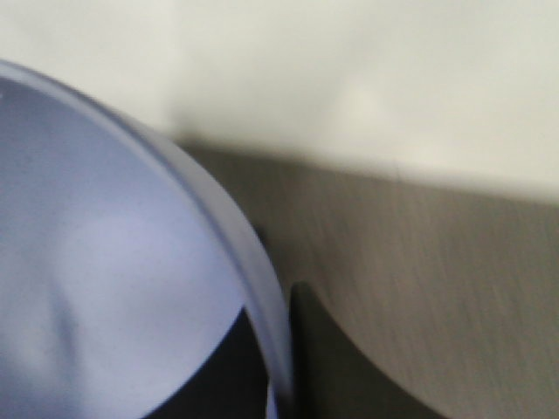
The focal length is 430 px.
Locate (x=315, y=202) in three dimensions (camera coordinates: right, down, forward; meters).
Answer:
(0.032, 0.002, 0.420)

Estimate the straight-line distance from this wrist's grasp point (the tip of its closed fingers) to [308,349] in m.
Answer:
0.032

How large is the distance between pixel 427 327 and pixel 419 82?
0.202 m

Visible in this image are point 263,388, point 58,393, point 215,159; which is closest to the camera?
point 263,388

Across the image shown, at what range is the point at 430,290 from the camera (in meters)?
0.363

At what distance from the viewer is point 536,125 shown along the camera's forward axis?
36.8cm

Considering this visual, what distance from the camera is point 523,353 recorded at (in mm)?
329

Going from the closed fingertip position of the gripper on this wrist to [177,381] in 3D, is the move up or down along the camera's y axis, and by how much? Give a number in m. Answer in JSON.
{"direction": "down", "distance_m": 0.033}

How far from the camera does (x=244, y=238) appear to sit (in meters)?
0.107

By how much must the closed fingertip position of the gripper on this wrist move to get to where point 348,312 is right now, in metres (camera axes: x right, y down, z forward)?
(0.055, 0.062, 0.244)

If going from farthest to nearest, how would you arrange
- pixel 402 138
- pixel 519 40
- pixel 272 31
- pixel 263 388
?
pixel 402 138 > pixel 272 31 > pixel 519 40 > pixel 263 388

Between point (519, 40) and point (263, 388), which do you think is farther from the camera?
point (519, 40)

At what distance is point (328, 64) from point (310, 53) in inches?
0.72

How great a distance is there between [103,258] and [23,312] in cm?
3.4

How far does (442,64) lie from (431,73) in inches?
0.50

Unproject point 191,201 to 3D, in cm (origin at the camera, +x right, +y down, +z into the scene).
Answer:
(-2.2, 0.0, 10.1)

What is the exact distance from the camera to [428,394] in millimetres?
322

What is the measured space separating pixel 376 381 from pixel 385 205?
1.148 ft

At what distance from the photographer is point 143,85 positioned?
0.456 metres

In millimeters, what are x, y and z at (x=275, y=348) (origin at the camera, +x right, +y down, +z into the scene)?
(-2, 31, 89)

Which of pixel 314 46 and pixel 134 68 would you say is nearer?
pixel 314 46

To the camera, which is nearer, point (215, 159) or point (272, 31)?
point (272, 31)

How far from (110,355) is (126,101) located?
387 millimetres

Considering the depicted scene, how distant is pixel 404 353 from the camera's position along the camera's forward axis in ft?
1.112

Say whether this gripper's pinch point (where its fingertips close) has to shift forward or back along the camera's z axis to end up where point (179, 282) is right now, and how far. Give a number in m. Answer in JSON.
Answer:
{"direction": "forward", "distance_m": 0.034}

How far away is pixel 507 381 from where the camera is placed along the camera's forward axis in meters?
0.320

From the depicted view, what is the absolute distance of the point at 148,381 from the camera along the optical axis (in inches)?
6.14
